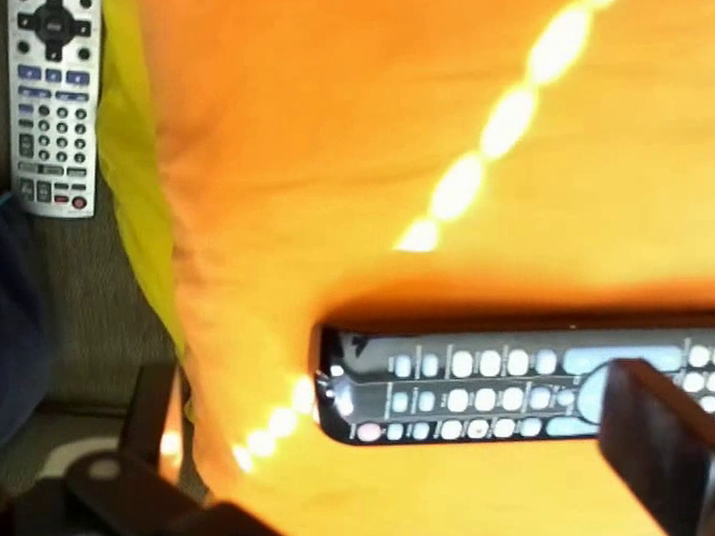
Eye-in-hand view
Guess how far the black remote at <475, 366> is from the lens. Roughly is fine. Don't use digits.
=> Two hundred seventy-two millimetres.
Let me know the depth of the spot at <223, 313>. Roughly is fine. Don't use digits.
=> Two hundred eighty-eight millimetres.
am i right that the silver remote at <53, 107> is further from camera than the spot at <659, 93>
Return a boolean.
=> True
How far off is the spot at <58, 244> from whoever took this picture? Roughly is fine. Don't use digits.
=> Four hundred seventy-three millimetres.
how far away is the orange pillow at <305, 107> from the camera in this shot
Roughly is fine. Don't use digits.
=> Two hundred fifty-six millimetres.
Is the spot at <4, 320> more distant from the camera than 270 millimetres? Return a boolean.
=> True
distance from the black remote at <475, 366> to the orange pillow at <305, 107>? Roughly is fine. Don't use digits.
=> One hundred three millimetres.
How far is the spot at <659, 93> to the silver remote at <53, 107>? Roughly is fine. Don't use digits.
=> Three hundred seven millimetres.
